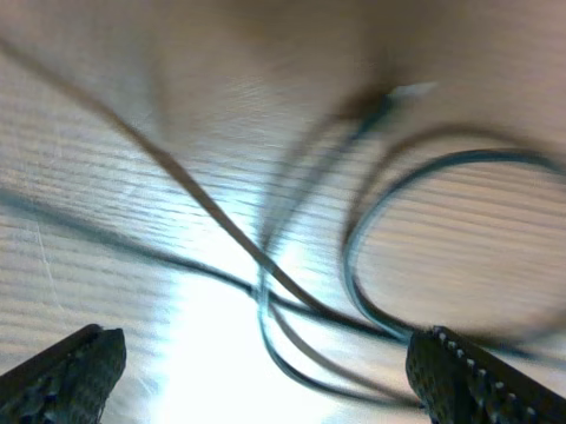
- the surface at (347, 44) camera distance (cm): 12.8
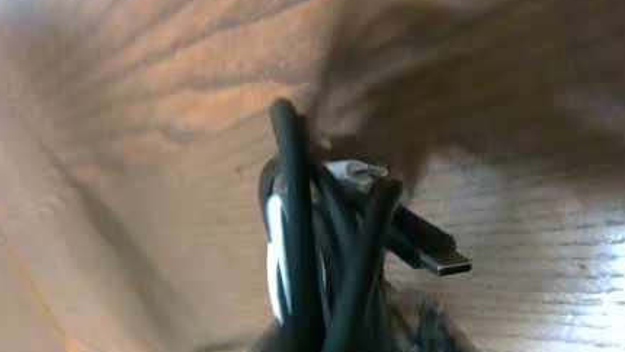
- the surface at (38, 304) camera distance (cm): 81.3
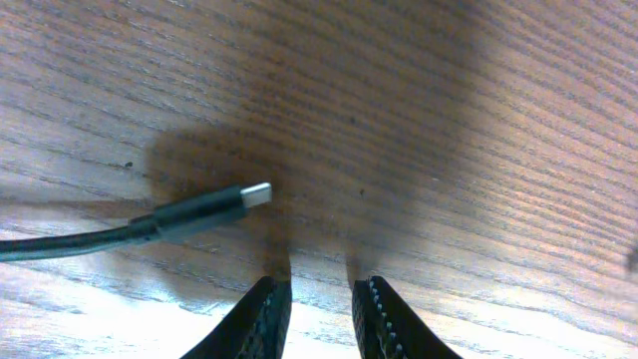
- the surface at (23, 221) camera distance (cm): 7.8
